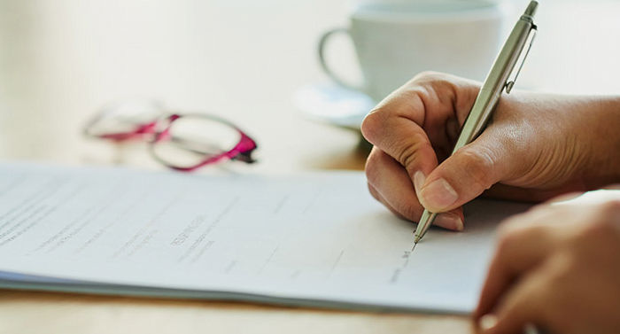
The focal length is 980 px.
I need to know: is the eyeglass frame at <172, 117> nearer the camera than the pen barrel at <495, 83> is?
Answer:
Nope
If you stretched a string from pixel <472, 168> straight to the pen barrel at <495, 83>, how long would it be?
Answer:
5.4 cm
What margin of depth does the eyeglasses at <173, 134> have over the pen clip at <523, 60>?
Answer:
19.3 cm
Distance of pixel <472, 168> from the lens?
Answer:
50.4 cm
